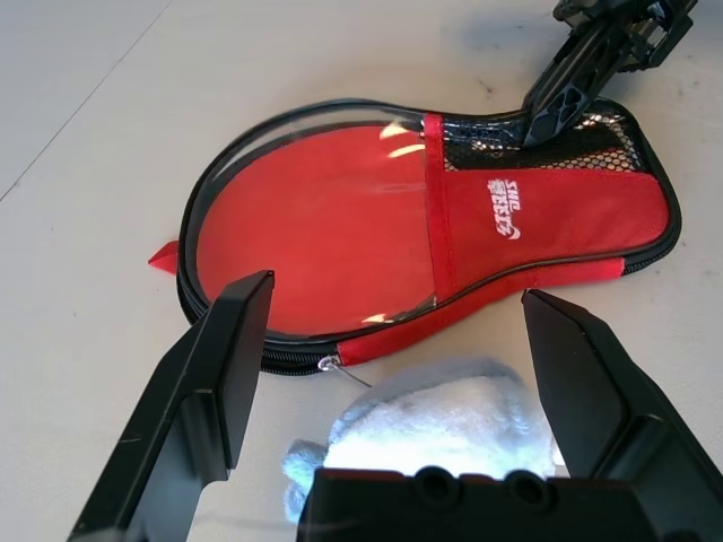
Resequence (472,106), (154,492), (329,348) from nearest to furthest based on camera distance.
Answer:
(154,492) → (329,348) → (472,106)

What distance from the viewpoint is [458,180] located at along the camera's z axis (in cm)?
26.4

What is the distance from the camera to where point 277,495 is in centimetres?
21.1

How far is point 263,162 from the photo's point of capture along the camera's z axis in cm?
29.3

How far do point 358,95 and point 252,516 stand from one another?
11.25 inches

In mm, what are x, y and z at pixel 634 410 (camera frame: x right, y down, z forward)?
(48, 24, 78)

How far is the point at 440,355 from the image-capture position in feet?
0.76

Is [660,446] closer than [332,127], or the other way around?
[660,446]

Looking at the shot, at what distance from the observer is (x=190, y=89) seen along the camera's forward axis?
375 millimetres

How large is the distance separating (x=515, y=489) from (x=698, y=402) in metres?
0.19

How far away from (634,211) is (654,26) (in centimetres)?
10.0

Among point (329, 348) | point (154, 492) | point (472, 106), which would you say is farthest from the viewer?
point (472, 106)

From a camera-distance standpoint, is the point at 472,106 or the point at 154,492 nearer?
the point at 154,492

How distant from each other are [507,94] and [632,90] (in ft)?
0.26

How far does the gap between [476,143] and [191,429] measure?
253 mm

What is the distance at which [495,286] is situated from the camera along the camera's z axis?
0.23 m

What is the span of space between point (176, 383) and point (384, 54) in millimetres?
343

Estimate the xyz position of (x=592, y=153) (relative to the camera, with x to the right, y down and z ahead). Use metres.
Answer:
(0.136, -0.072, 0.262)

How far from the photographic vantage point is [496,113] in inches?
12.03

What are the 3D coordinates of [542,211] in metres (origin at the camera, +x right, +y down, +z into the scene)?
(0.099, -0.034, 0.243)

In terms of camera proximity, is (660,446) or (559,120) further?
(559,120)

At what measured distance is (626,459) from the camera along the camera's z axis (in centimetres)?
8.1

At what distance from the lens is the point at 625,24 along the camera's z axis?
235mm
